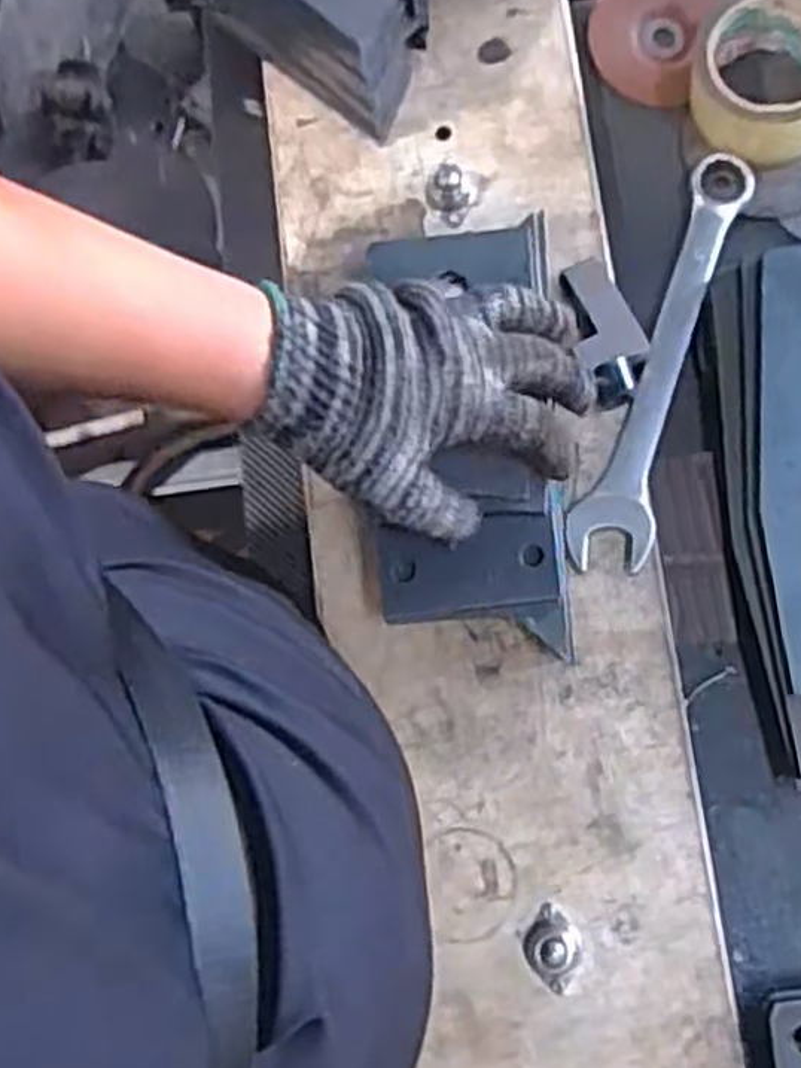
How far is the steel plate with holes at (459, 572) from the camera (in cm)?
59.2
